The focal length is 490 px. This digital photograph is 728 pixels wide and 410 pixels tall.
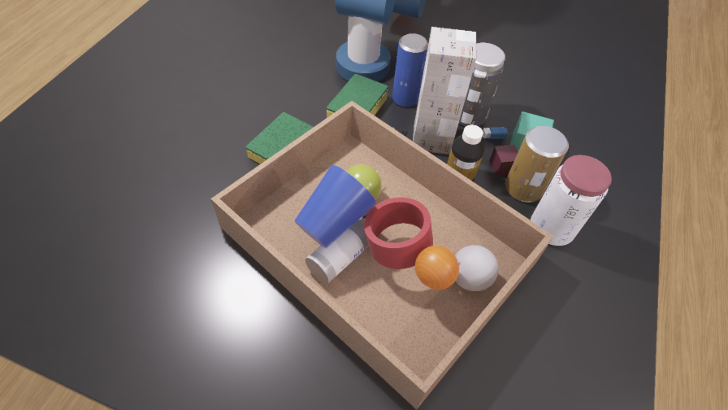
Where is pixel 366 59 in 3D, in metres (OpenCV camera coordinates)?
(0.004, -0.287, 0.970)

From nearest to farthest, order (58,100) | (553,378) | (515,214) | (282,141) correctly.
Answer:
1. (553,378)
2. (515,214)
3. (282,141)
4. (58,100)

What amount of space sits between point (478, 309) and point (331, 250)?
230mm

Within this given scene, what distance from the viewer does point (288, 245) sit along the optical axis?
0.759 meters

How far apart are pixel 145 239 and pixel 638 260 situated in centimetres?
77.3

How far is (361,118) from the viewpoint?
85.1cm

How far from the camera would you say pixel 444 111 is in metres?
0.810

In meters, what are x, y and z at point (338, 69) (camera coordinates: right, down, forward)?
(-0.052, -0.276, 1.000)

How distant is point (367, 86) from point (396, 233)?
319 millimetres

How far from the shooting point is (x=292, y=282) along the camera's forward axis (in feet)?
2.230

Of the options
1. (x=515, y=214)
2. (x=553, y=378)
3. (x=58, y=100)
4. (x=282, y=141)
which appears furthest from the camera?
(x=58, y=100)

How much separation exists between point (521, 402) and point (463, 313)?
5.34 inches

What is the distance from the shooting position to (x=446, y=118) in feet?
2.698

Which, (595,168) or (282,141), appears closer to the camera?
(595,168)

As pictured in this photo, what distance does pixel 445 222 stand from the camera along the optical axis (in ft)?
2.621

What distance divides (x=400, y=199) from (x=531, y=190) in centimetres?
23.8

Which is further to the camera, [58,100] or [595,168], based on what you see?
[58,100]

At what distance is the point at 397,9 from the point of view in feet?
3.307

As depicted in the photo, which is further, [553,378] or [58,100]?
[58,100]

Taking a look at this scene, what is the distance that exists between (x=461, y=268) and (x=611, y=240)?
0.287m

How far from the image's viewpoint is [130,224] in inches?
30.40

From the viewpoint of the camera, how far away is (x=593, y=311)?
720 mm

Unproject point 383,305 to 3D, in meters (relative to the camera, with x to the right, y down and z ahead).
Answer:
(0.028, 0.145, 0.707)
